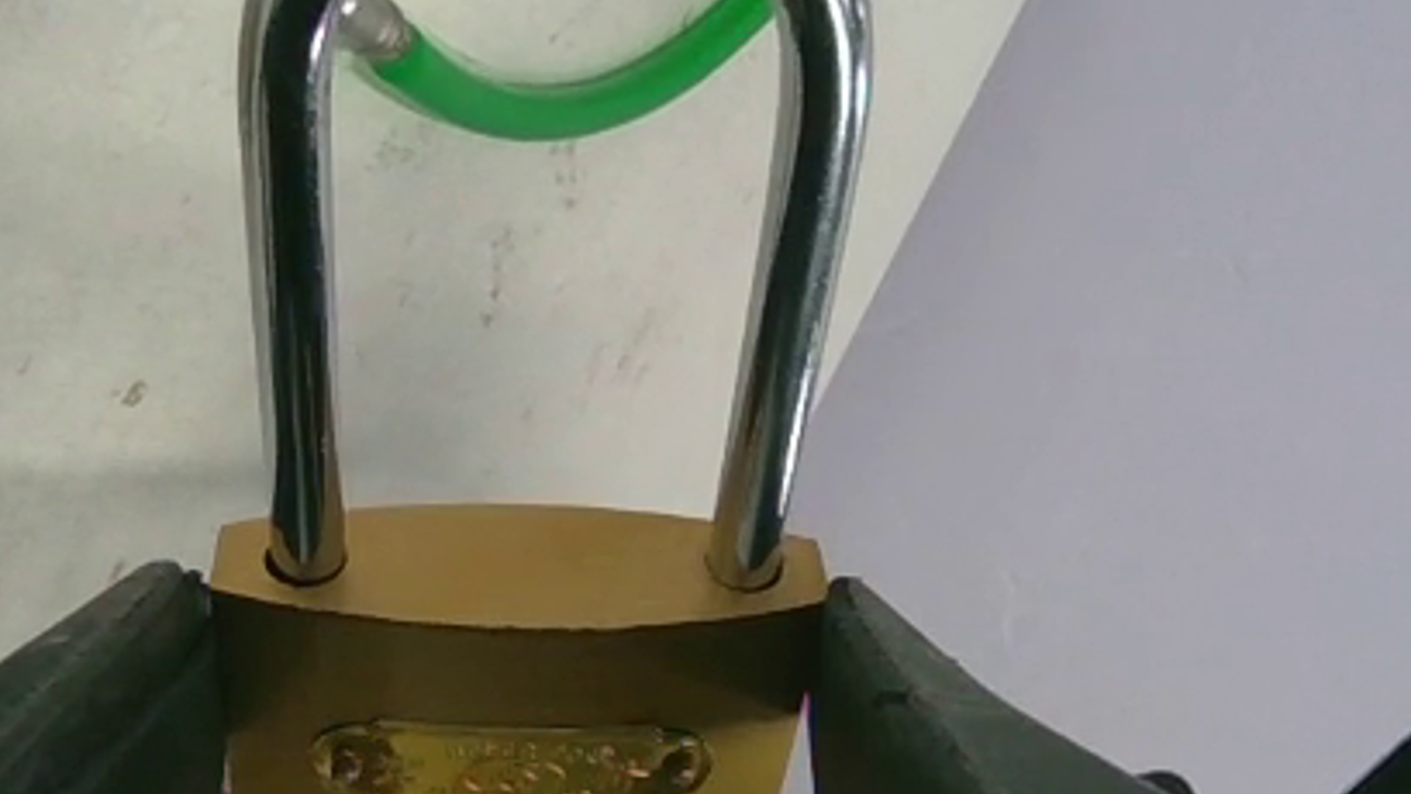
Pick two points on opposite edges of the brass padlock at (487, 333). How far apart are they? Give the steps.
True span: about 4.6 cm
Opposite edges: (257, 320), (819, 353)
Apparent span = sqrt((819 - 257)^2 + (353 - 320)^2) = 563 px
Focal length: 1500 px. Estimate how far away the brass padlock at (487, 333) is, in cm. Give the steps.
Depth = focal length * true span / apparent span = 1500 * 4.6 / 563 = 12.3 cm
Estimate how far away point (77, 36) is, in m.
0.223
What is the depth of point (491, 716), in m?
0.126
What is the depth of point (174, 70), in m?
0.245
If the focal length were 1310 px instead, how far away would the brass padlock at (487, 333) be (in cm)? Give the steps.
Depth = focal length * true span / apparent span = 1310 * 4.6 / 563 = 10.7 cm
